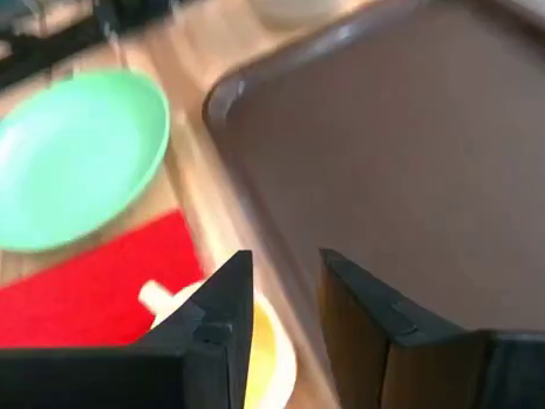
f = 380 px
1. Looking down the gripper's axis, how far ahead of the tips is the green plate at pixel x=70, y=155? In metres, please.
Roughly 0.369 m ahead of the tips.
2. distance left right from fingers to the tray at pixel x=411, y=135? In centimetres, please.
Maybe 14.9 cm right.
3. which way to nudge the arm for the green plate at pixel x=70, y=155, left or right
From what I can see, left.
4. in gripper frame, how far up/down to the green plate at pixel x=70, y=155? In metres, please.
Shift 0.061 m down.
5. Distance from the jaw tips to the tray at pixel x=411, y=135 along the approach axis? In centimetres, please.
Looks like 27.0 cm.
